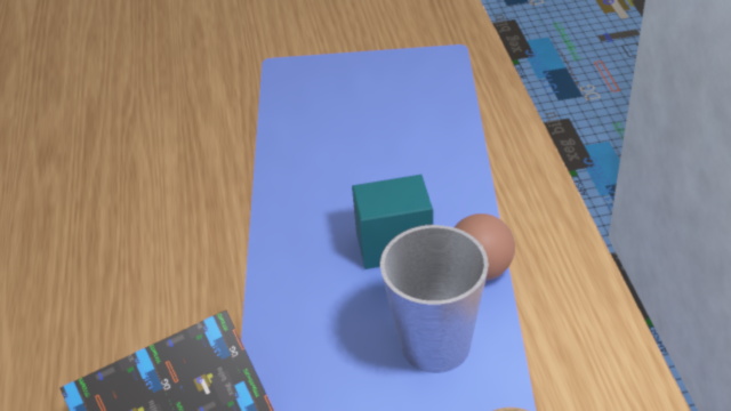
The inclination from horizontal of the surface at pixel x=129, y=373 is 37 degrees.
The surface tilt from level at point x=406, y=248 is 83 degrees.
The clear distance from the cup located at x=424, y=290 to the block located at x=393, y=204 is 2.2 inches.
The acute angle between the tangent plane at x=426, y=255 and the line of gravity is 7 degrees.
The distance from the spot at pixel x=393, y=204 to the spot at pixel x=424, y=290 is 3.2 inches.
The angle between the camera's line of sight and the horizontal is 44 degrees.
